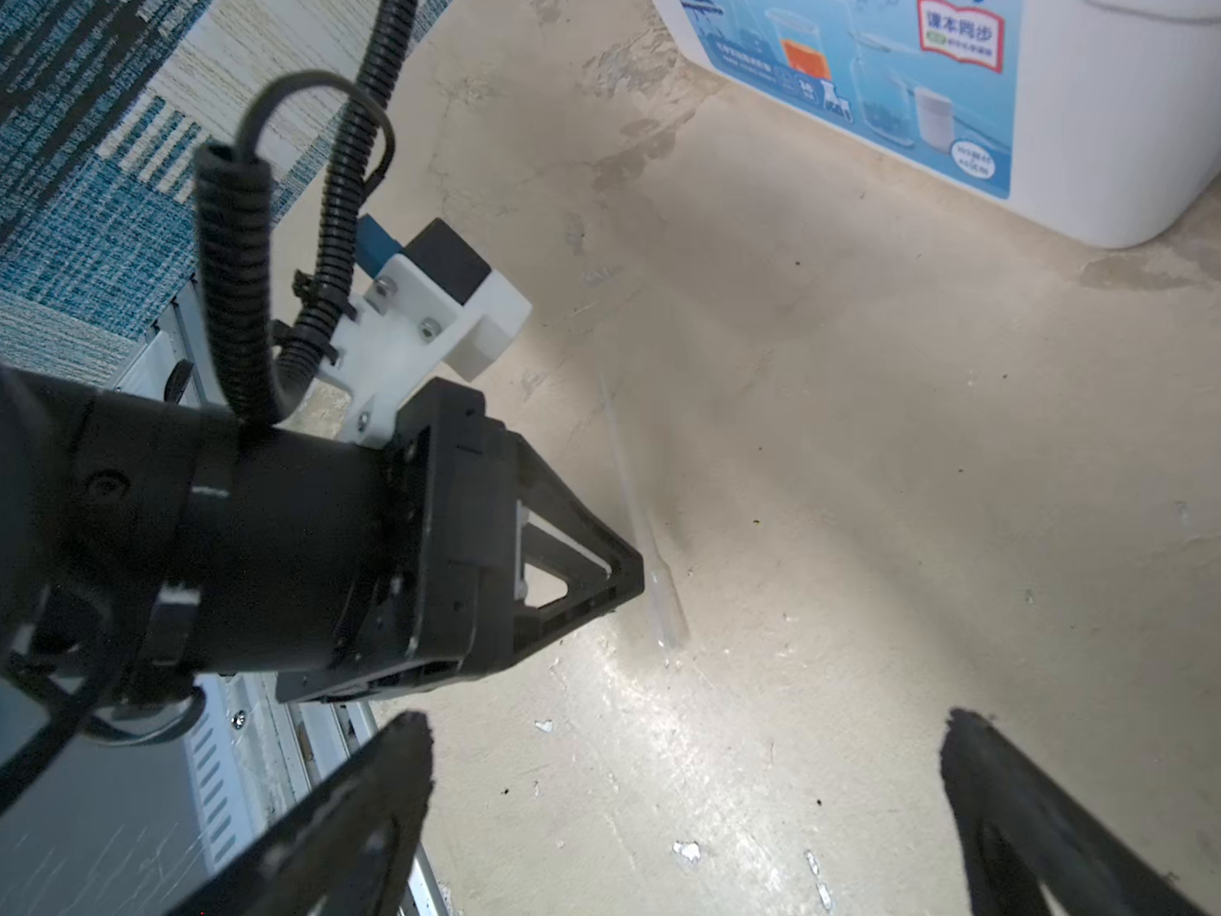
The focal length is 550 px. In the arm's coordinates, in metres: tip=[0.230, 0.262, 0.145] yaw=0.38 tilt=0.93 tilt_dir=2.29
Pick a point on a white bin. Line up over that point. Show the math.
White bin: at (1069, 81)
Where the gripper would land: (826, 713)
Error right in the image ≈ 0.100 m
Error up in the image ≈ 0.155 m
Image right, in the arm's axes = (cos(yaw), sin(yaw)) = (cos(0.38), sin(0.38)) = (0.929, 0.371)
Image up, in the arm's axes = (-sin(yaw), cos(yaw)) = (-0.371, 0.929)
Move = error right * image right + error up * image up = 0.100 * (0.929, 0.371) + 0.155 * (-0.371, 0.929) = (0.035, 0.181) m
New position = tip + move = (0.230, 0.262) + (0.035, 0.181) = (0.265, 0.443) m
Length of the move = sqrt(0.035^2 + 0.181^2) = 0.184 m
Lined up already (within 0.02 m)? 0.184 >= 0.02, so no
